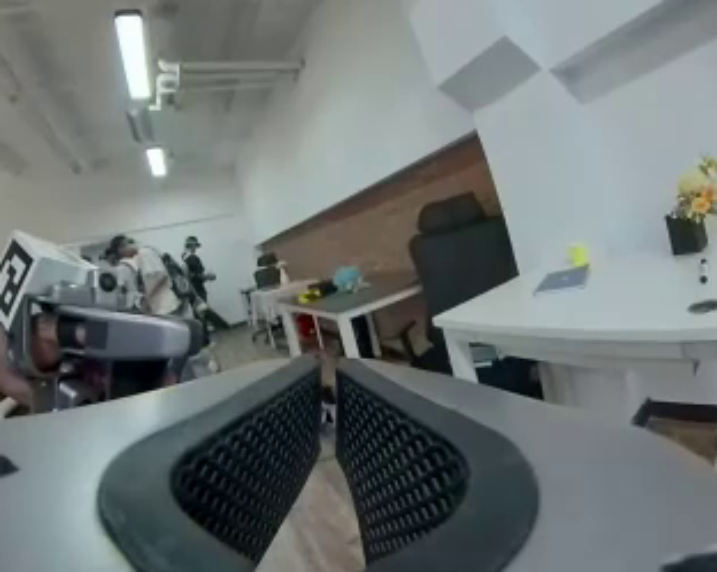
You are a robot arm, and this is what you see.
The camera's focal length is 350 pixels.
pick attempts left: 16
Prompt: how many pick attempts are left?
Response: 16 pick attempts

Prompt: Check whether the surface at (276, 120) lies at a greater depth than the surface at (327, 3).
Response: Yes.

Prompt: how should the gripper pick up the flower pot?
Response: Grip the dark pot by its sides, keep it upright and stay clear of the blooms.

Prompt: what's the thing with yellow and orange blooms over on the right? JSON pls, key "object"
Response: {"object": "flowers in a dark pot"}

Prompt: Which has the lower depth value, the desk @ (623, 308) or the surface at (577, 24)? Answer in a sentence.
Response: The desk @ (623, 308) is the nearer one.

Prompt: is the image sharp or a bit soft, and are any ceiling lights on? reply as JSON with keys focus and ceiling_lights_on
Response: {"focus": "a bit soft", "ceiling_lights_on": true}

